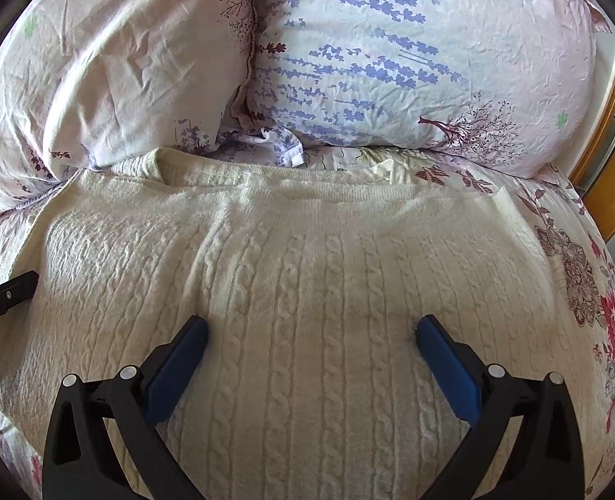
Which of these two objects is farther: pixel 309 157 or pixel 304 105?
pixel 309 157

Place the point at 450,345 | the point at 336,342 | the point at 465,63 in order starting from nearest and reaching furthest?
the point at 450,345
the point at 336,342
the point at 465,63

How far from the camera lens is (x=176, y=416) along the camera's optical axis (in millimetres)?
73

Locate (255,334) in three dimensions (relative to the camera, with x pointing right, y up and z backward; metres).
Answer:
(-0.022, -0.035, -0.099)

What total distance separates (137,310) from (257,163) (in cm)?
14.3

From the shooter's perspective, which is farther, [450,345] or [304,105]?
[304,105]

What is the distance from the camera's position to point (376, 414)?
0.080 metres

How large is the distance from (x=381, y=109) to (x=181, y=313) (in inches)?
7.86

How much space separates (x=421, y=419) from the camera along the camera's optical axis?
7.7 centimetres

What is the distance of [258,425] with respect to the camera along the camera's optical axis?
7.6 centimetres

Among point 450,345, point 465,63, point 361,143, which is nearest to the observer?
point 450,345

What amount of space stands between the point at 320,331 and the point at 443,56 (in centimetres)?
20.2

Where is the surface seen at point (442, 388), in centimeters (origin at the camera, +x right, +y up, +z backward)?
(5.1, -5.3, -7.4)

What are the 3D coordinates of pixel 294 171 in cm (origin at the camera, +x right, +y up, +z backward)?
(-1.0, 6.0, -18.7)

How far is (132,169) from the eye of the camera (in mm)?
159

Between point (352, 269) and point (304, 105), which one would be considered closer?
point (352, 269)

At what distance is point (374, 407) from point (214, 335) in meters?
0.072

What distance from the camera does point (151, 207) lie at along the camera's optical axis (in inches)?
5.78

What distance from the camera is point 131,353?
0.276ft

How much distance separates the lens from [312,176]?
0.186 meters

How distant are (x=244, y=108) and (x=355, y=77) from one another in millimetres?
107

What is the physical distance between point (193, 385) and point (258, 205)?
112 millimetres

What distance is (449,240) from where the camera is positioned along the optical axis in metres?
0.145
